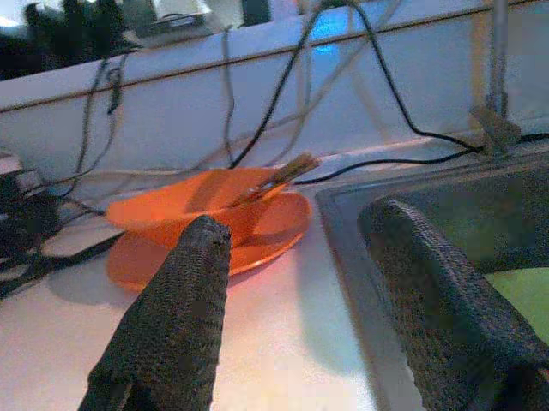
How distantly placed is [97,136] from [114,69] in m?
0.113

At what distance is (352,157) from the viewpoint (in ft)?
1.784

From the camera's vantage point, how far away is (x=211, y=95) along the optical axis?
1.677 ft

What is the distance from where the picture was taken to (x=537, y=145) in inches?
20.17

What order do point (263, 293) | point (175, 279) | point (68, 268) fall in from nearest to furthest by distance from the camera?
point (175, 279) → point (263, 293) → point (68, 268)

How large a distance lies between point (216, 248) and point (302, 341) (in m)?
0.154

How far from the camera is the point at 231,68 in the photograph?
0.498 meters

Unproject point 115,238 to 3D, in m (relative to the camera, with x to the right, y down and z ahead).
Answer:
(-0.205, 0.036, 0.439)

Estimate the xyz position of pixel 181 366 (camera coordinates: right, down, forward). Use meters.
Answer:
(-0.017, 0.028, 0.062)

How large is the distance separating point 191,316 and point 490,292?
5.6 centimetres

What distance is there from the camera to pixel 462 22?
1.585 ft

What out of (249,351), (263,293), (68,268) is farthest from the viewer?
(68,268)

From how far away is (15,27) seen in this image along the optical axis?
545mm

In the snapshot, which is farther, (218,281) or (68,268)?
(68,268)

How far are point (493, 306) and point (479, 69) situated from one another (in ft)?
1.822

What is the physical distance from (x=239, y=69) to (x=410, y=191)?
0.294 m

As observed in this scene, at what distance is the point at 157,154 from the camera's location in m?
0.544

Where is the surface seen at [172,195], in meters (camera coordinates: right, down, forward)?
(-0.130, -0.018, 0.435)

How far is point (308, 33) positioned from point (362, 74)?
0.327 ft

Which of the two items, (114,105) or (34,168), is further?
(34,168)

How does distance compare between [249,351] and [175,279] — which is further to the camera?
[249,351]

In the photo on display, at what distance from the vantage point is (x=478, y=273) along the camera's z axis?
6.8cm

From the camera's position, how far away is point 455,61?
1.638 ft
